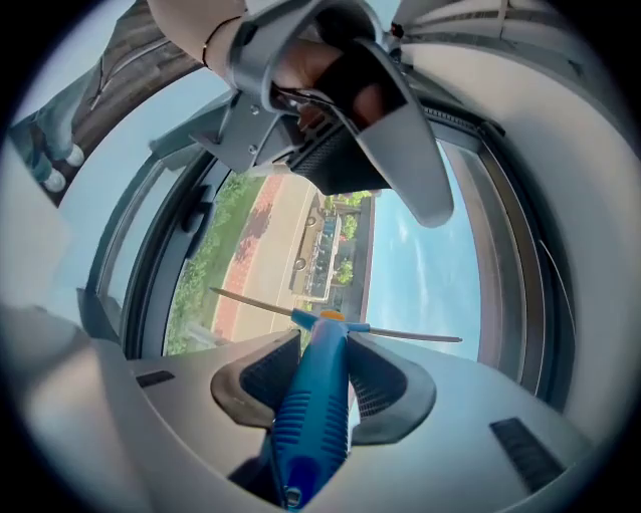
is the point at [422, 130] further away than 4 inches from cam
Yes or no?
no

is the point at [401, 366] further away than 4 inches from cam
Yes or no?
no

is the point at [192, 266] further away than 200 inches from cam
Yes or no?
no

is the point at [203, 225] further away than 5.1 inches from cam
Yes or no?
yes

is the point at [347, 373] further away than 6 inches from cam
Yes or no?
no

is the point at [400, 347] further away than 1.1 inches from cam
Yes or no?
yes

